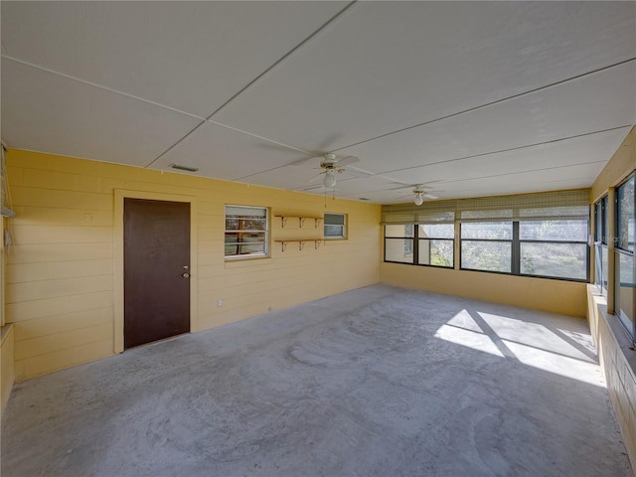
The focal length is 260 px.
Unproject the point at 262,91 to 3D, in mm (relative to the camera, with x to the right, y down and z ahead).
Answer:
(-329, -874, 1568)

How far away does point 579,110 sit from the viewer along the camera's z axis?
1.77m

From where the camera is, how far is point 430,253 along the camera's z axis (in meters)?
6.88

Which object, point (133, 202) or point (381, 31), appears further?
point (133, 202)

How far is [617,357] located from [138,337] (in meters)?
5.05

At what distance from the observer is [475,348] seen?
3.46 m

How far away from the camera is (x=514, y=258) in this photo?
5.56m

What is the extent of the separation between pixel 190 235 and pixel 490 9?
13.1 feet

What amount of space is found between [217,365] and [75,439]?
1.26 meters

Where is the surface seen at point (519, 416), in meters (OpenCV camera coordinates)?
(1.70, 1.50, 2.22)

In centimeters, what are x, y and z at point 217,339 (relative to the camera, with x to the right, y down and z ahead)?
(-144, 144, 376)

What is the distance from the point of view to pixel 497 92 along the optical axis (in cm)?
156

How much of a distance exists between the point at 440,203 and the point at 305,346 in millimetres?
4910

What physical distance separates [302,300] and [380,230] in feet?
11.2

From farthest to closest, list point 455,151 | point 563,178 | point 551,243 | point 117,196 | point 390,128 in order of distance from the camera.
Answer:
point 551,243 > point 563,178 > point 117,196 > point 455,151 > point 390,128

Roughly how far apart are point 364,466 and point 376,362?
56.0 inches

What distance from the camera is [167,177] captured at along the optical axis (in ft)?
12.2

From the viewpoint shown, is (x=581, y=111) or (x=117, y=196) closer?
(x=581, y=111)

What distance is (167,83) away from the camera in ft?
4.84

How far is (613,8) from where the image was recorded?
95 centimetres

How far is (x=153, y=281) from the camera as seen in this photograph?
3.59 metres

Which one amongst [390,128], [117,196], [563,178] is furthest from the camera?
[563,178]

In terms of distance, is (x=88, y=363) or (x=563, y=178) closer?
(x=88, y=363)
